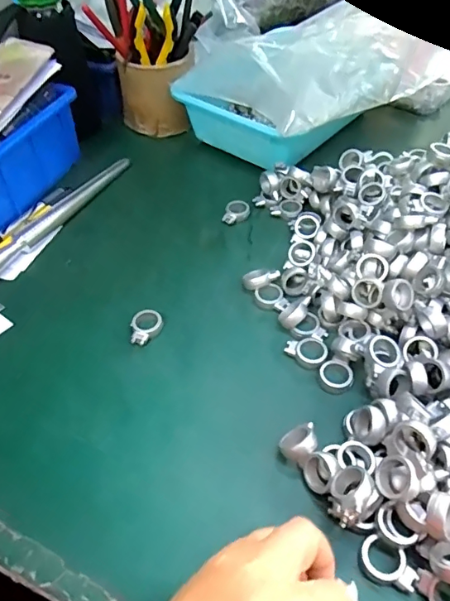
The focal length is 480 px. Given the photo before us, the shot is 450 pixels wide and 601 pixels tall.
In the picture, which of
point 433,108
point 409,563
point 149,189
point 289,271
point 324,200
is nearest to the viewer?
point 409,563

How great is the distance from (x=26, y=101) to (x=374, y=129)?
1.424 feet

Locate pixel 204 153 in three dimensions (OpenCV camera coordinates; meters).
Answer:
(-0.026, -0.187, 0.607)

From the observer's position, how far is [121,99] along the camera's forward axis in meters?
0.64

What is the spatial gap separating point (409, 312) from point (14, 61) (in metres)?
0.46

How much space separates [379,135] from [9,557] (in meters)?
0.62

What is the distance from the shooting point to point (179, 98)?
549mm

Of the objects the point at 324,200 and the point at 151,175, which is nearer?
the point at 324,200

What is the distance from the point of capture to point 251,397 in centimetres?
36.8

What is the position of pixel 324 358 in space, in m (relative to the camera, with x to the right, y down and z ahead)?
(0.080, 0.047, 0.384)

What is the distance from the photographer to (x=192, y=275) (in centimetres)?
46.6

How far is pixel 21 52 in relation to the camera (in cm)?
50.0

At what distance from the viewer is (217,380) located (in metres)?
0.38

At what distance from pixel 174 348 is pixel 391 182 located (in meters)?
0.27

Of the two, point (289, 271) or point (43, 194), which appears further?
point (43, 194)

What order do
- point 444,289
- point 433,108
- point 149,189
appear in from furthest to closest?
point 433,108 > point 149,189 > point 444,289

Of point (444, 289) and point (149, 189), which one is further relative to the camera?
point (149, 189)

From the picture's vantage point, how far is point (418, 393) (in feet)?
1.13

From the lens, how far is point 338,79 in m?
0.54

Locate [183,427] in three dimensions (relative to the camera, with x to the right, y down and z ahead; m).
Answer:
(-0.031, 0.095, 0.357)

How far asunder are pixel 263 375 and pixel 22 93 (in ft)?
1.22

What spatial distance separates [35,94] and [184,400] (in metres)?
0.36

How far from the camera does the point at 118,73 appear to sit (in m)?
0.60
